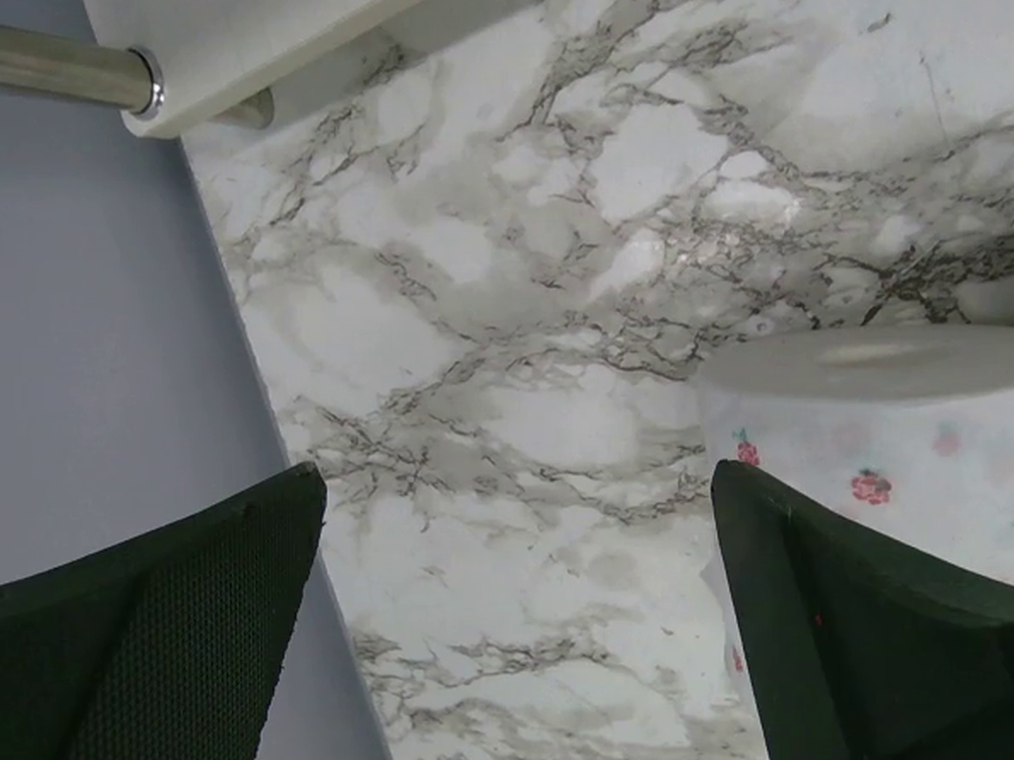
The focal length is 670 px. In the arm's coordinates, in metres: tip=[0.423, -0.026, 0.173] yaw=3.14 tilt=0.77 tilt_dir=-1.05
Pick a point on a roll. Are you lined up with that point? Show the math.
Roll: at (941, 435)
Going straight down, the gripper lands at: (692, 359)
Error right in the image ≈ 0.086 m
Error up in the image ≈ 0.004 m
Image right, in the arm's axes = (cos(yaw), sin(yaw)) = (cos(3.14), sin(3.14)) = (-1.000, 0.002)
Image up, in the arm's axes = (-sin(yaw), cos(yaw)) = (-0.002, -1.000)
Move = error right · image right + error up · image up = 0.086 · (-1.000, 0.002) + 0.004 · (-0.002, -1.000) = (-0.086, -0.004) m
Goal = tip + move = (0.423, -0.026) + (-0.086, -0.004) = (0.337, -0.030) m
Length of the move = √((-0.086)² + (-0.004)²) = 0.086 m
Lined up (within 0.02 m)? 0.086 ≥ 0.02, so no
